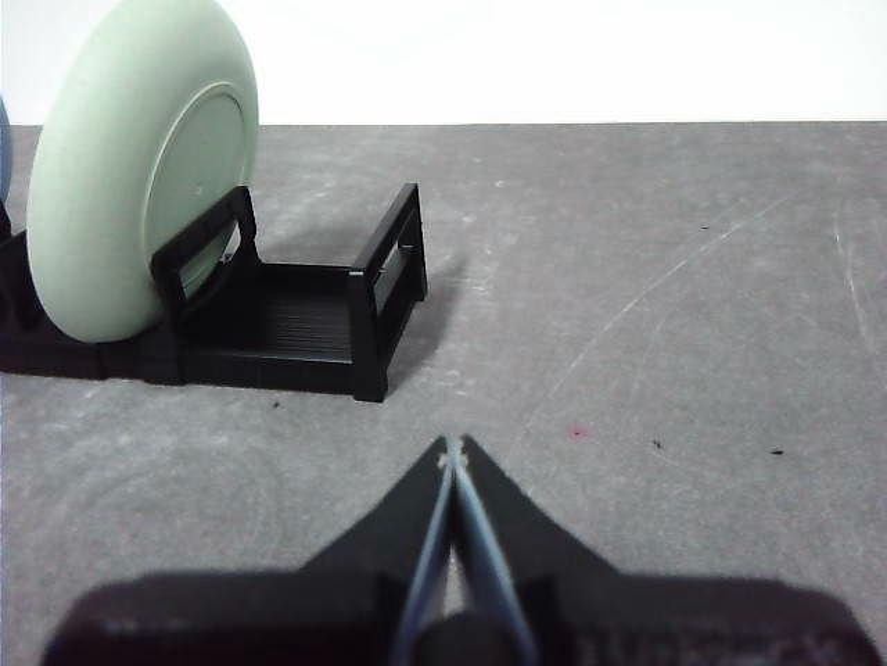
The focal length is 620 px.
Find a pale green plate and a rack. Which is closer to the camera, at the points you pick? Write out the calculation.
Pale green plate: at (153, 128), depth: about 28.0 cm
Rack: at (294, 326), depth: about 39.0 cm
Comparison: 28.0 < 39.0
Answer: pale green plate
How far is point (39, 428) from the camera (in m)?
0.328
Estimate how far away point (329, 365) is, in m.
0.333
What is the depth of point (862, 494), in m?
0.266
